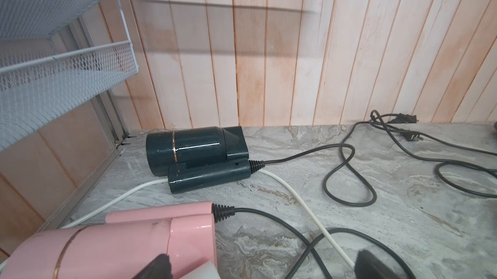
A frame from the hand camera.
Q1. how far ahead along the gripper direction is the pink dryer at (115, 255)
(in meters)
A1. approximately 0.040 m

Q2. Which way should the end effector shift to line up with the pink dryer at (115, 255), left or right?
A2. left

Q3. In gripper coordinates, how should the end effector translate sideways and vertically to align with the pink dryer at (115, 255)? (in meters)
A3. left by 0.121 m, down by 0.052 m

